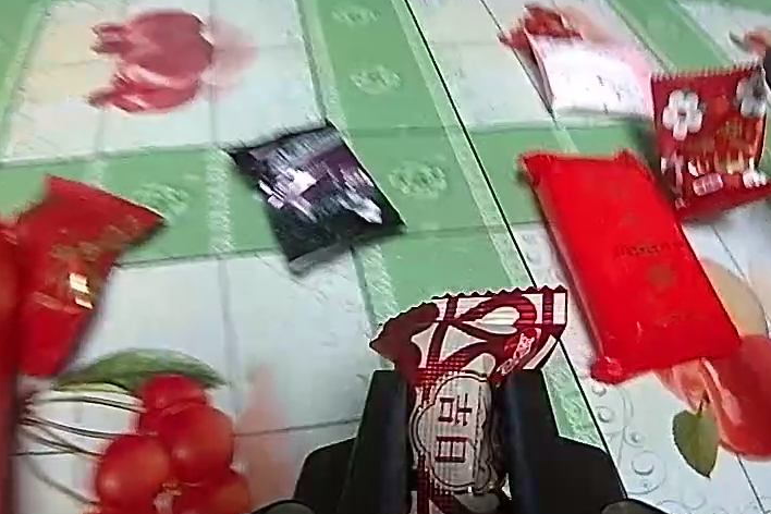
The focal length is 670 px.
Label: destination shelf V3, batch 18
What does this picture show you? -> It shows a black gripper with a patterned packet between its jaws, above a fruit-print tablecloth with other small wrapped packets on it.
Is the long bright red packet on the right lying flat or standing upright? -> It is lying flat on the tablecloth.
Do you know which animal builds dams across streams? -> The beaver
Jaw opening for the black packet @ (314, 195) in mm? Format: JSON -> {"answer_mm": 39}
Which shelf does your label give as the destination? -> Shelf V3
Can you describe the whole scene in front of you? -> Several small wrapped packets, mostly red, are spread out on a tablecloth printed with fruit and green bands. A dark packet lies among them. At the bottom, my black gripper is around a cream and dark red packet.
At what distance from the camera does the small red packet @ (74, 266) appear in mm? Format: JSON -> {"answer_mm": 186}
